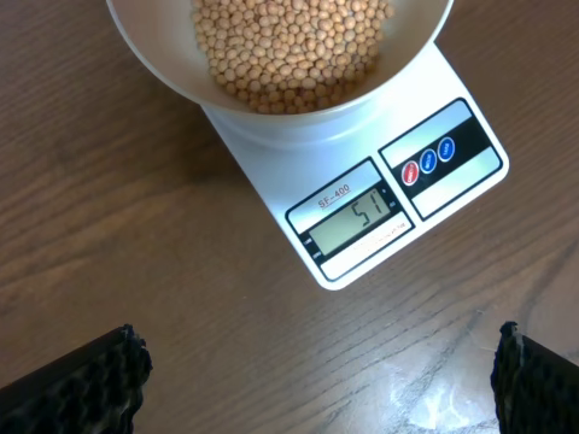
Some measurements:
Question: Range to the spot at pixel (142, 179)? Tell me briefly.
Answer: The spot at pixel (142, 179) has a depth from the camera of 283 mm.

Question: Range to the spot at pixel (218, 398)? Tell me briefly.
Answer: The spot at pixel (218, 398) has a depth from the camera of 267 mm.

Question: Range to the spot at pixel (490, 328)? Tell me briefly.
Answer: The spot at pixel (490, 328) has a depth from the camera of 255 mm.

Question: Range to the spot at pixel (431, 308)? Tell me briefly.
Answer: The spot at pixel (431, 308) has a depth from the camera of 260 mm.

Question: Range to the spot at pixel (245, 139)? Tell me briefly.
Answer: The spot at pixel (245, 139) has a depth from the camera of 252 mm.

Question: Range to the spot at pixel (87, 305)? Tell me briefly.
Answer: The spot at pixel (87, 305) has a depth from the camera of 279 mm.

